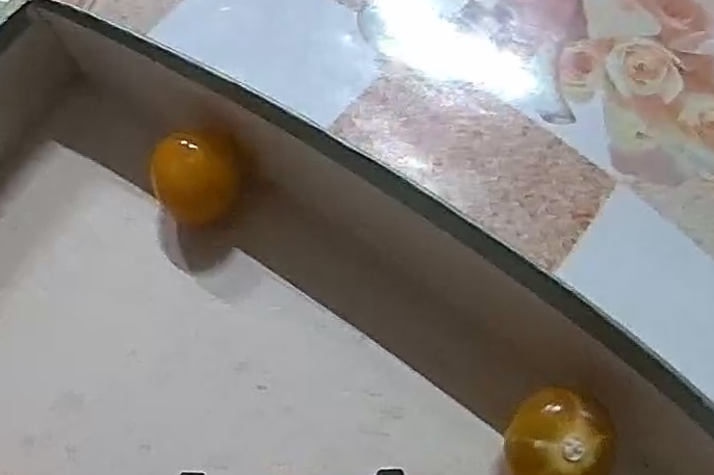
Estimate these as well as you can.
Prompt: Which way sideways should the smaller orange at (x=196, y=164) move so that it sits halfway across the photo horizontally?
[A] left
[B] right
Response: B

Prompt: Compared with 0.9 cm, is the smaller orange at (x=196, y=164) narrower?
[A] Yes
[B] No
Response: B

